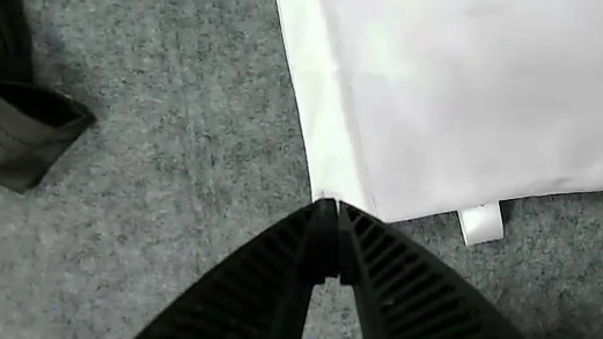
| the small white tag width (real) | 1.5 cm |
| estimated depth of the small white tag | 18.9 cm |
